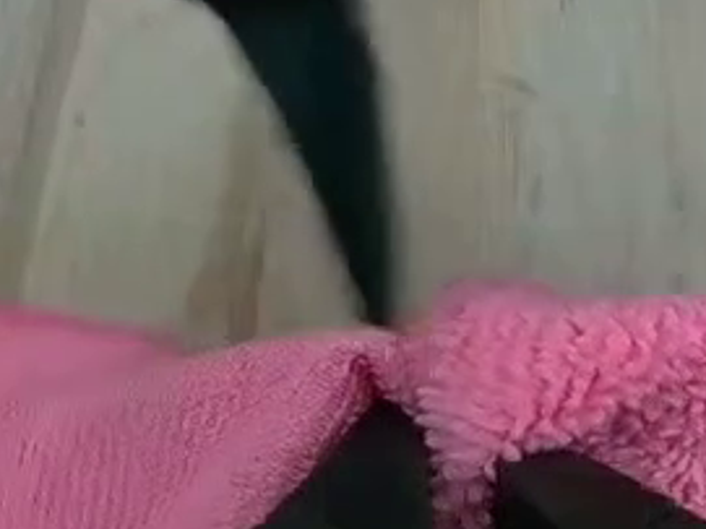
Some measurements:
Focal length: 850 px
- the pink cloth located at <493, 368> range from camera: 9.3cm
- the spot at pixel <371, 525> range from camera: 6.6cm
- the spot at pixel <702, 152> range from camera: 25.6cm
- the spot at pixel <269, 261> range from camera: 23.6cm
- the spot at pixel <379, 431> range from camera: 9.2cm
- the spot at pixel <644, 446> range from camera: 9.8cm
